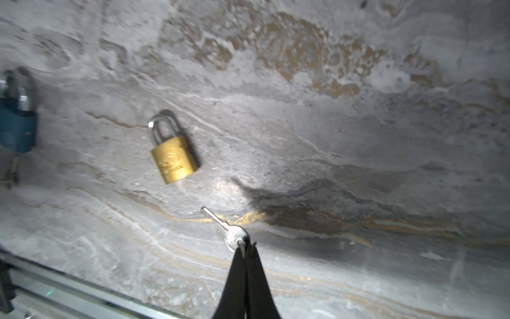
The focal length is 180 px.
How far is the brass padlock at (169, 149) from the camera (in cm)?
11.5
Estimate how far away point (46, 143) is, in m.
0.163
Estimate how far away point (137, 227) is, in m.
0.150
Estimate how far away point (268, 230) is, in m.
0.116
